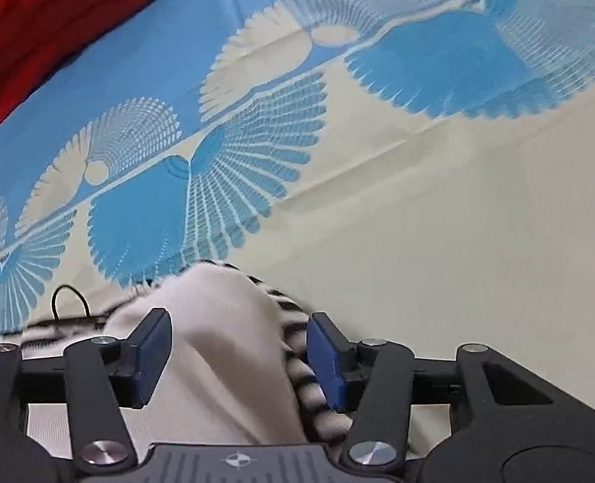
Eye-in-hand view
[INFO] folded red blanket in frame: 1
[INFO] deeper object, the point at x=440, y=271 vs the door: not in this picture
